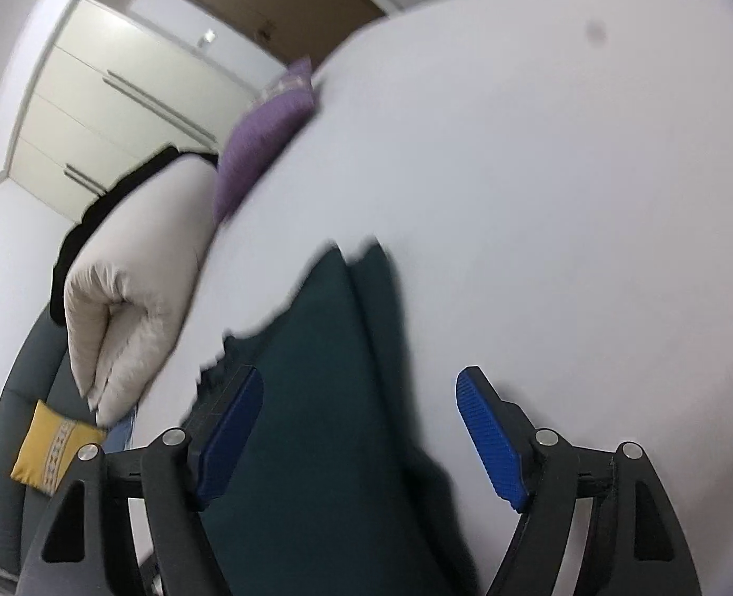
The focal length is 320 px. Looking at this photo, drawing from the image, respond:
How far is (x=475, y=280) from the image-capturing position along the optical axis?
0.180 m

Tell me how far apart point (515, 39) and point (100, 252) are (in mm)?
856

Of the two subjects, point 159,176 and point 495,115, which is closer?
point 495,115

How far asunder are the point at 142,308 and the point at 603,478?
0.859 metres

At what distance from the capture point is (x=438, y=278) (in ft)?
0.664

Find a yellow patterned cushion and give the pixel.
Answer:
(48, 448)

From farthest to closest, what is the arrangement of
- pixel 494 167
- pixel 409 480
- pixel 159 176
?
pixel 159 176, pixel 494 167, pixel 409 480

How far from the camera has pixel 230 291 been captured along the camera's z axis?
20.21 inches

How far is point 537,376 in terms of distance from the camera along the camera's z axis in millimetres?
132

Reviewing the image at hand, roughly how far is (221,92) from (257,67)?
0.373 meters

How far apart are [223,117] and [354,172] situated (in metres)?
2.426

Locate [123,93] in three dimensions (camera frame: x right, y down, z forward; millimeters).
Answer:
(-1768, -1488, 1541)

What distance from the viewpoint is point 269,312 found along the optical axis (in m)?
0.366

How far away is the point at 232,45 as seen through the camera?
5.989ft

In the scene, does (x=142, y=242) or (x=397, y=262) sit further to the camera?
(x=142, y=242)

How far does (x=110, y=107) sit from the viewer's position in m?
1.535

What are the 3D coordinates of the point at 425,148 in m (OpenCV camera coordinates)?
(0.054, -0.134, 0.270)

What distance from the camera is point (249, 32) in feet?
5.713
